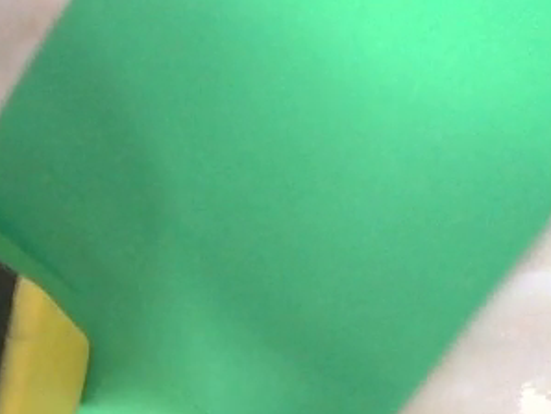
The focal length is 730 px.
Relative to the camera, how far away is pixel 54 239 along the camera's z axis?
0.442ft

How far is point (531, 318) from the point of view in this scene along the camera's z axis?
119mm

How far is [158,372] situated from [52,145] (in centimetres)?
4.8

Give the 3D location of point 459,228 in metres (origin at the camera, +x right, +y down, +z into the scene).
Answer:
(0.030, 0.004, 0.122)

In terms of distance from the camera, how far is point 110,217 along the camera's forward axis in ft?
0.437

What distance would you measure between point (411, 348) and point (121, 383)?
0.052 m

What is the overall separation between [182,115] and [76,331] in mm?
43

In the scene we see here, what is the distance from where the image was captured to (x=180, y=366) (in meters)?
0.128

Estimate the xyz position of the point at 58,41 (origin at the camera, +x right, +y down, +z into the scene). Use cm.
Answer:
(-4.2, -3.1, 14.0)

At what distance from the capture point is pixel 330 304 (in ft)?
0.409

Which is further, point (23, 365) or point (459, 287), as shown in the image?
point (459, 287)

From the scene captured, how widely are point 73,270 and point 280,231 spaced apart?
40mm

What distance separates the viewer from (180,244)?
13.0 centimetres

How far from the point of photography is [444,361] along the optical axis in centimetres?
12.0

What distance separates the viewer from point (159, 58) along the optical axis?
5.33 inches

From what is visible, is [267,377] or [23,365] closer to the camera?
[23,365]

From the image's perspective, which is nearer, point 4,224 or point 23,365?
point 23,365

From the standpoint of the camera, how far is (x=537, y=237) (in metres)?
0.120

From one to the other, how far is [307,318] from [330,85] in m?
0.040

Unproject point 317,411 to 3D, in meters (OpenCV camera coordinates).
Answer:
(0.007, 0.035, 0.123)

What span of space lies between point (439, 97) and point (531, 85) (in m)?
0.014
